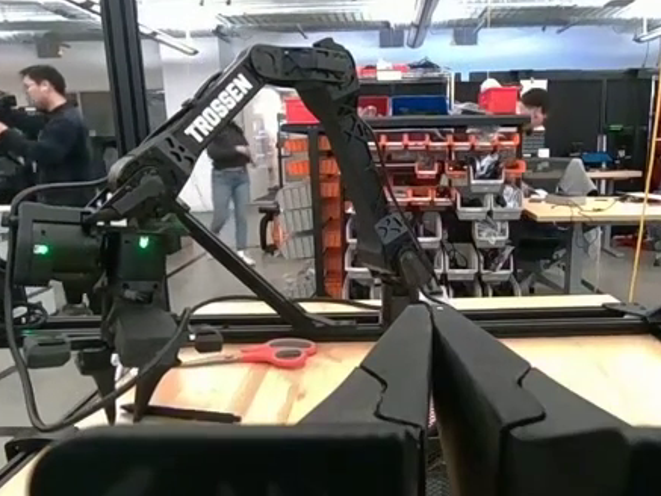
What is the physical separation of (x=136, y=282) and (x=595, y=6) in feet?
16.723

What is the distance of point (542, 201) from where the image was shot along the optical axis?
238.4 cm

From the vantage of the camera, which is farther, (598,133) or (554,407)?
(598,133)

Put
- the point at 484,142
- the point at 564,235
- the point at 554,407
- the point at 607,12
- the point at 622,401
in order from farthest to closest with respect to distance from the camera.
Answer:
1. the point at 607,12
2. the point at 564,235
3. the point at 484,142
4. the point at 622,401
5. the point at 554,407

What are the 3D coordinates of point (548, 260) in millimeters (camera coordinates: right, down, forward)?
(1147, 68, 2485)

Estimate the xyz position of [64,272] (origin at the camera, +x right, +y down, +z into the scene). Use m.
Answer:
(-0.249, 0.023, 0.486)

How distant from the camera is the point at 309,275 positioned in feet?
9.019

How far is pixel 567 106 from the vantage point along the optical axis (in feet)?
12.119

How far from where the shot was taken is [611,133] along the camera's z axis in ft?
11.806

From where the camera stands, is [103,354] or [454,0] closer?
[103,354]

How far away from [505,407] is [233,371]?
61.2 cm

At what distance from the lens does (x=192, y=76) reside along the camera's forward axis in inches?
200.47

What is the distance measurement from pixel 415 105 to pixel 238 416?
2078mm

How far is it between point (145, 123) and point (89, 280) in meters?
0.265

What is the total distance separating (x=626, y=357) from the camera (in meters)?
0.590

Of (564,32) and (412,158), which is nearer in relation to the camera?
(412,158)

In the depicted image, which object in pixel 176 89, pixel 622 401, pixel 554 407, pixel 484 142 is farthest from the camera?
pixel 176 89

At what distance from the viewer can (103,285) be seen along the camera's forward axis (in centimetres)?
52.0

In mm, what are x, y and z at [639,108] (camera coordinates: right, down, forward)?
(2435, -1107, 3622)

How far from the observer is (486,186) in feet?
6.894

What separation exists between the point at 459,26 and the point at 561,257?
306.6cm

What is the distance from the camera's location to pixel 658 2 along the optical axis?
4.139 meters

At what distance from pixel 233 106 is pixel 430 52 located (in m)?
4.751
